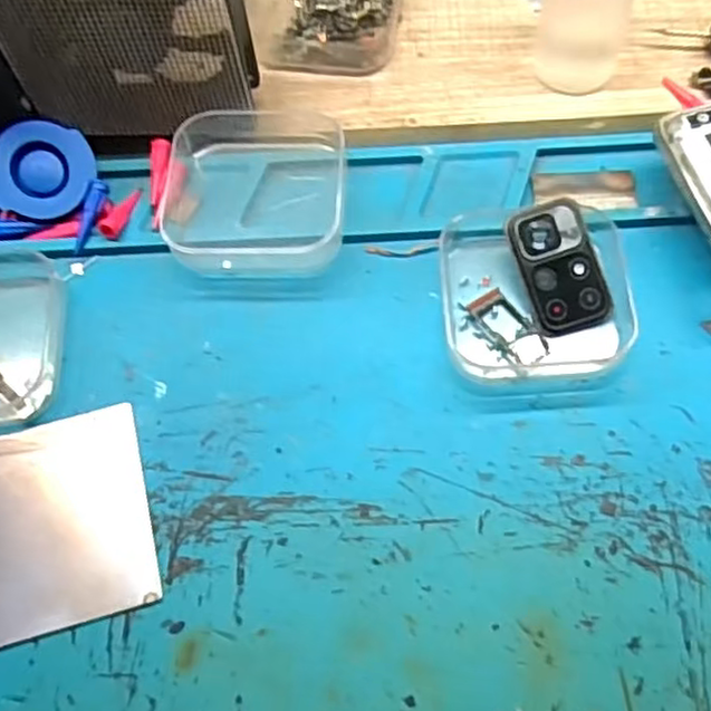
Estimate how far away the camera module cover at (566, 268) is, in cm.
25.4
